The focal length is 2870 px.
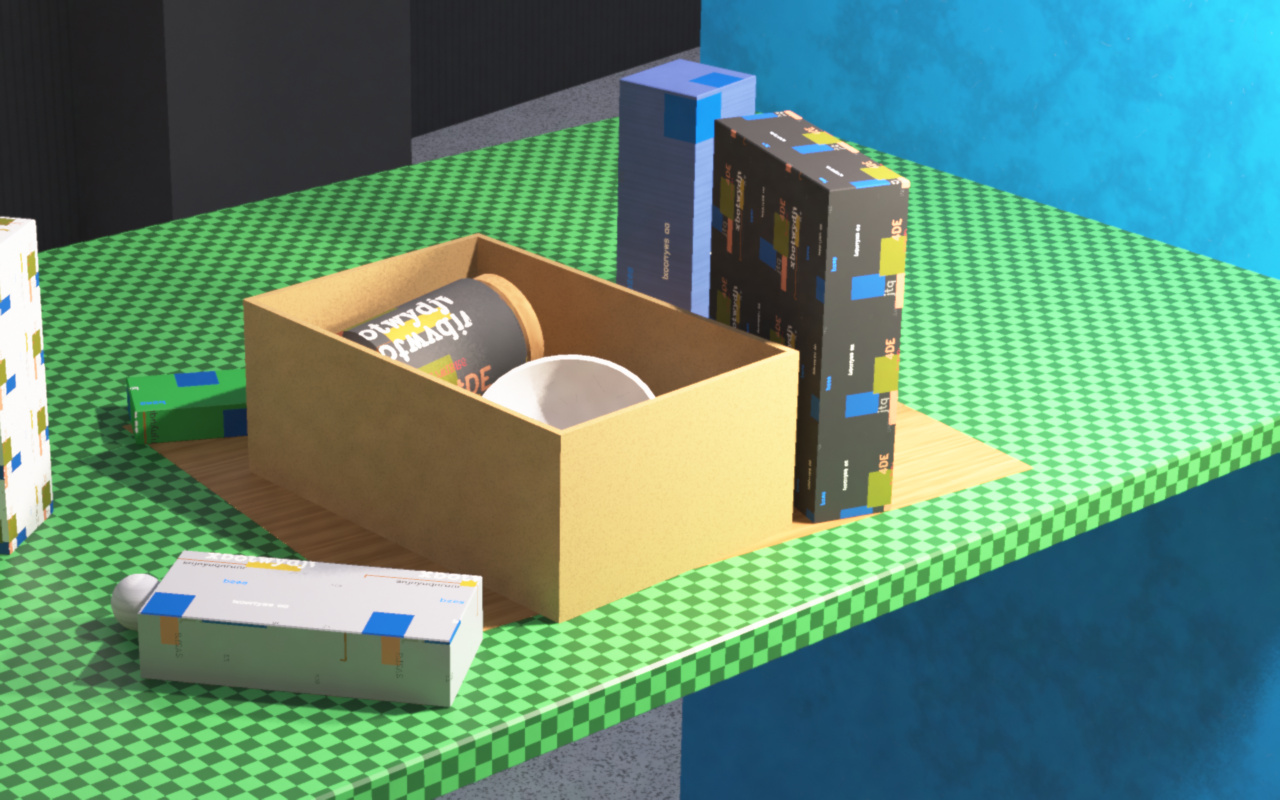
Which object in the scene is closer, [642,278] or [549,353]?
[549,353]

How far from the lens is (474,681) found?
1618mm

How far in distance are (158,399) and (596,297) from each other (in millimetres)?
306

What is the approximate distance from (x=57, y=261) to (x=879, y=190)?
787 millimetres

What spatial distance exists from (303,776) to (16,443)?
356 mm

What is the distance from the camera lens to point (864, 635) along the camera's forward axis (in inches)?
108.03

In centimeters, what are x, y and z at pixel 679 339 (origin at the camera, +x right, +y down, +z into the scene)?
(2.5, -3.9, 184.1)

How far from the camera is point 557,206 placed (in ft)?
7.90

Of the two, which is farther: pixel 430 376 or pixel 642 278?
pixel 642 278

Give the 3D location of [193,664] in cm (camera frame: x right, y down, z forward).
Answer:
(-24.9, 14.8, 160.4)

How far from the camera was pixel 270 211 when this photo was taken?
7.817ft

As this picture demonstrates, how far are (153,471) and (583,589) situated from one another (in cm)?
34.8

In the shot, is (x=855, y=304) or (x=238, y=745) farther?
(x=855, y=304)

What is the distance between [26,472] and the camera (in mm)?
1771

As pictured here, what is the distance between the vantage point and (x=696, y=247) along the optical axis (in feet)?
6.78

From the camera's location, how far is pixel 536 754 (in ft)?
5.24

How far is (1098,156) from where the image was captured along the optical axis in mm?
2382
